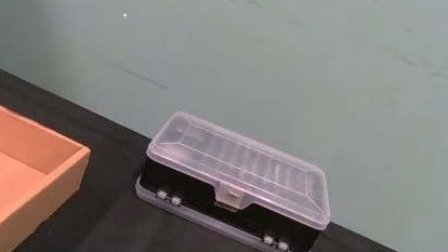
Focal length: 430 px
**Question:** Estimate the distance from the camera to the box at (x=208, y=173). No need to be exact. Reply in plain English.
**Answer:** Looks like 33 centimetres.

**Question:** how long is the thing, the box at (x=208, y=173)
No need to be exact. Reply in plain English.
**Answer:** It's 15 centimetres long.

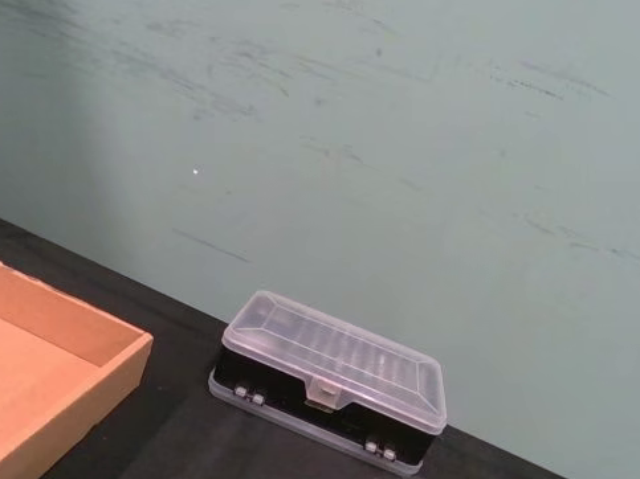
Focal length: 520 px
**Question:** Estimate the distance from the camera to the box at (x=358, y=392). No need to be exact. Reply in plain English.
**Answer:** Looks like 33 centimetres.

